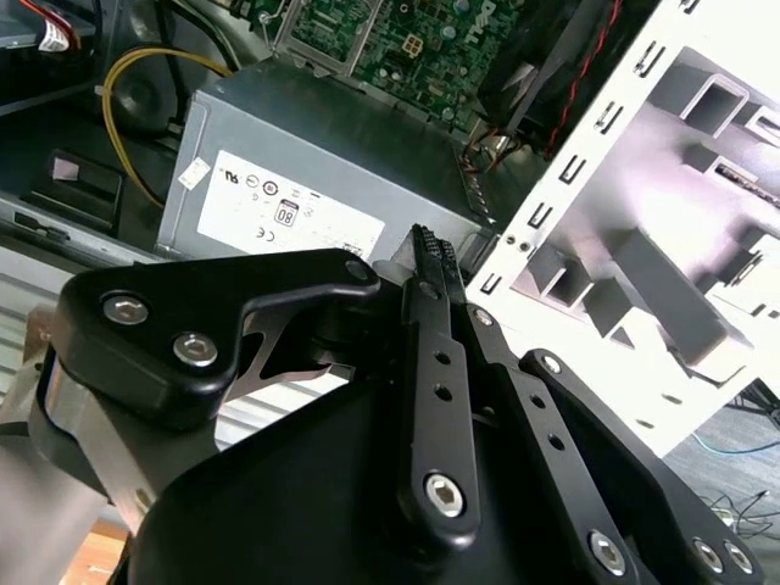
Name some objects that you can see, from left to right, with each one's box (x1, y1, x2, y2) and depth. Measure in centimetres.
yellow cable: [101, 48, 232, 208], 26.9 cm
black cable: [154, 0, 189, 126], 33.6 cm
gray metal power supply: [157, 62, 495, 269], 20.5 cm
green motherboard: [290, 0, 524, 133], 31.0 cm

